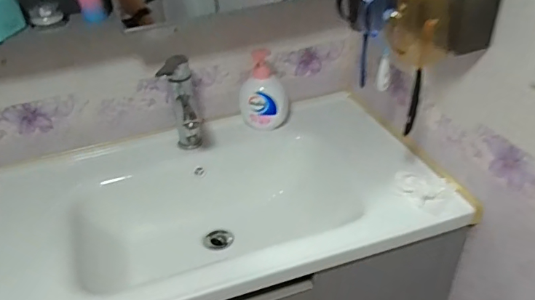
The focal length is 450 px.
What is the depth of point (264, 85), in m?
0.931
